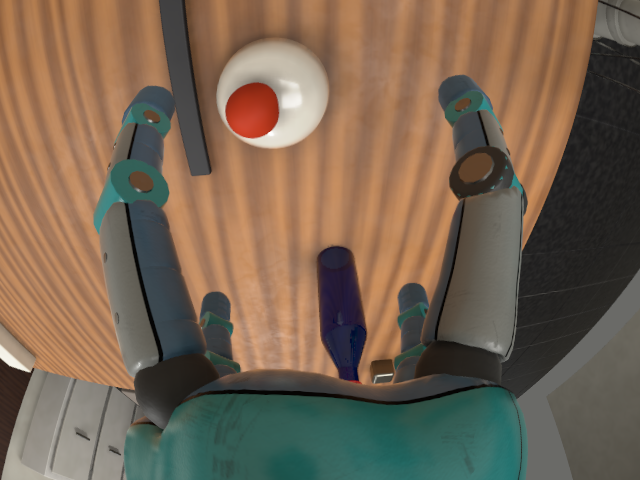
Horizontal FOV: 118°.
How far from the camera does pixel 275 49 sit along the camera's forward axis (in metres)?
0.277

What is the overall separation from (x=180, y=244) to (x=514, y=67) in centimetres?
58.7

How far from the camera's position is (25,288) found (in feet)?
1.870

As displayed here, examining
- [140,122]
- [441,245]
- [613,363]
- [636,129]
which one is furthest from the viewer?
[613,363]

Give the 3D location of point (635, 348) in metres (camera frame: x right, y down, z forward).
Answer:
(4.837, 1.664, 2.785)

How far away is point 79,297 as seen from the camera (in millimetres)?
590

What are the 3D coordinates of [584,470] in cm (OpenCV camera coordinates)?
(493.6, 430.2, 310.9)

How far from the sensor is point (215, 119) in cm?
36.4

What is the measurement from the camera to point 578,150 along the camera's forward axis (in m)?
1.284

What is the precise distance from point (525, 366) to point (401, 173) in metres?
4.207

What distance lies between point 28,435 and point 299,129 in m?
3.797

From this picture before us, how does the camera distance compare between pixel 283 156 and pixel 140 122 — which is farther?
pixel 283 156

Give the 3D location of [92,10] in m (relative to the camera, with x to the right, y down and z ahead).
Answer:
(-0.286, -0.288, 0.239)

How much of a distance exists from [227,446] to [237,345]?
0.756m

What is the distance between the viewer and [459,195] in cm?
6.1

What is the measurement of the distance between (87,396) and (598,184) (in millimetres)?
4885

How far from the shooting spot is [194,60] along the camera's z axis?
1.017 ft

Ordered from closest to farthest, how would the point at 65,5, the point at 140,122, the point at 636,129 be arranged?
1. the point at 140,122
2. the point at 65,5
3. the point at 636,129

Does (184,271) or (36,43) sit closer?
(36,43)

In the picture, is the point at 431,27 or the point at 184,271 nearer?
the point at 431,27

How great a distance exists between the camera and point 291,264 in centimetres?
54.0

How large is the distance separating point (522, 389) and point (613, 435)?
6.964 ft

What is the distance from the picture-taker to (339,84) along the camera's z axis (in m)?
0.345
